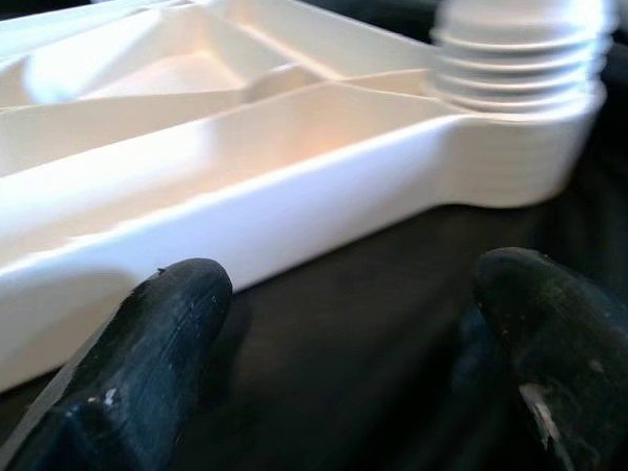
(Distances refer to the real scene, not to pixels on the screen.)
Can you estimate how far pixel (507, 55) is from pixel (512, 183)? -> 1.6 inches
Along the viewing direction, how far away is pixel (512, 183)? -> Maybe 5.4 inches.
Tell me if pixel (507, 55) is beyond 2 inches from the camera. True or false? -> true
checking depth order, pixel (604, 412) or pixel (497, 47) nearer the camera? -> Looks like pixel (604, 412).
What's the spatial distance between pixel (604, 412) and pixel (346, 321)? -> Close to 2.6 inches.
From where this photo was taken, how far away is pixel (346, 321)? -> Roughly 4.6 inches.
